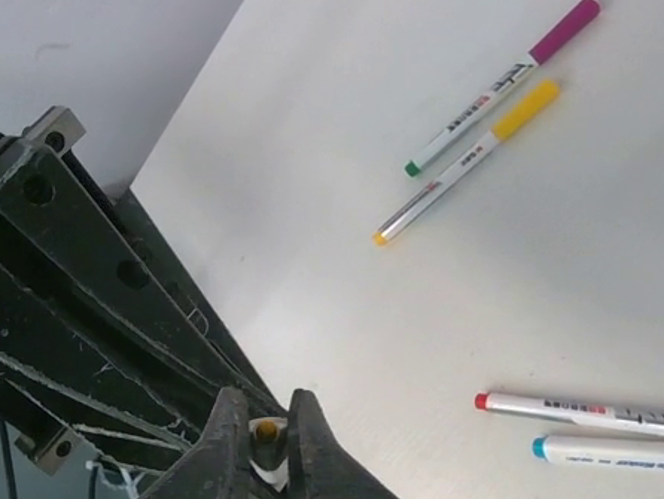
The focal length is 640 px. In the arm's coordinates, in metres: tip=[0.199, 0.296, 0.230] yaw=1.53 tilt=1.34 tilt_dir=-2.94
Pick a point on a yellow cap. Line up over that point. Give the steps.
Yellow cap: at (544, 96)
Going straight down, the gripper lands at: (616, 477)
Gap right in the picture ≈ -0.003 m
Gap up in the picture ≈ 0.218 m
Picture right, in the arm's axes = (cos(yaw), sin(yaw)) = (cos(1.53), sin(1.53)) = (0.041, 0.999)
Picture up, in the arm's axes = (-sin(yaw), cos(yaw)) = (-0.999, 0.041)
Move = gap right × picture right + gap up × picture up = -0.003 × (0.041, 0.999) + 0.218 × (-0.999, 0.041) = (-0.218, 0.006) m
New position = tip + move = (0.199, 0.296) + (-0.218, 0.006) = (-0.019, 0.302) m
Length of the move = √((-0.218)² + 0.006²) = 0.218 m
Lined up before moving (within 0.02 m)? 0.218 ≥ 0.02, so no
